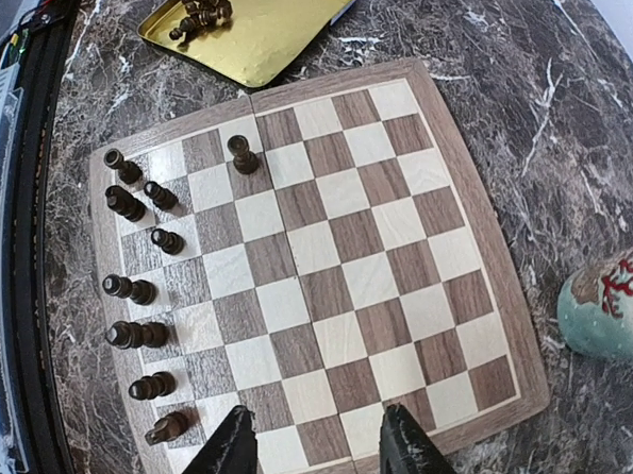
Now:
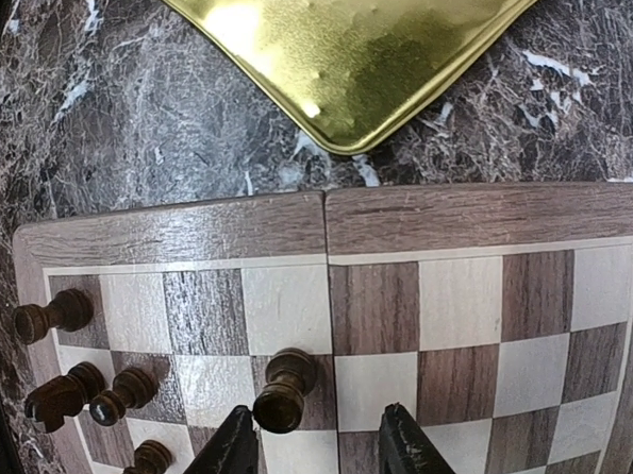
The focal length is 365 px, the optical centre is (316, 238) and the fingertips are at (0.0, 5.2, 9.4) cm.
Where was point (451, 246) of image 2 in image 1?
[306, 99]
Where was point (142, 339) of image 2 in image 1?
[170, 173]
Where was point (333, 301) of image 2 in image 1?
[260, 129]
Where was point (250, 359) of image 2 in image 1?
[226, 163]
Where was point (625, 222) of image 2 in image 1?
[395, 73]
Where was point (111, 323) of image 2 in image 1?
[152, 173]
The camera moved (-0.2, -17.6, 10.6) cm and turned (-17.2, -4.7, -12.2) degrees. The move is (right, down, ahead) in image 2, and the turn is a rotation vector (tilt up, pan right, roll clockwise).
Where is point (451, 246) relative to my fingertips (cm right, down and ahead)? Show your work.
Match in image 1: (306, 99)
Lens distortion: small
Corrected for the turn = (306, 99) rotated by (17.2, 4.7, 12.2) degrees = (385, -43)
Parallax in y = -43 - 246 = -289 px
Pixels from centre = -43 - 238 = -281 px
Depth = (focal length * move down - pixels from centre * move ahead) / parallax = (365 * (-17.6) - (-281) * 10.6) / (-289) = (-6424 - (-2978.6)) / (-289) = -3445.4 / (-289) = 11.9 cm
Right of the camera ≈ 4.6 cm
Down from the camera ≈ 0.3 cm
From the fingertips = (right, down, depth) - fingertips = (4.6, 0.3, 11.9) - (0.0, 5.2, 9.4) = (4.6, -4.9, 2.5) cm
Is that point where the fingertips would close? no
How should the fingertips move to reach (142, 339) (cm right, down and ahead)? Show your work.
Match in image 1: (170, 173)
Lens distortion: noticeable, but triangulation still works here
Corrected for the turn = (170, 173) rotated by (17.2, 4.7, 12.2) degrees = (219, 24)
Parallax in y = 24 - 339 = -315 px
Pixels from centre = 24 - 238 = -214 px
Depth = (focal length * move down - pixels from centre * move ahead) / parallax = (365 * (-17.6) - (-214) * 10.6) / (-315) = (-6424 - (-2268.4)) / (-315) = -4155.6 / (-315) = 13.2 cm
Right of the camera ≈ -7.1 cm
Down from the camera ≈ 4.1 cm
From the fingertips = (right, down, depth) - fingertips = (-7.1, 4.1, 13.2) - (0.0, 5.2, 9.4) = (-7.1, -1.1, 3.8) cm
Is that point where the fingertips would close? no
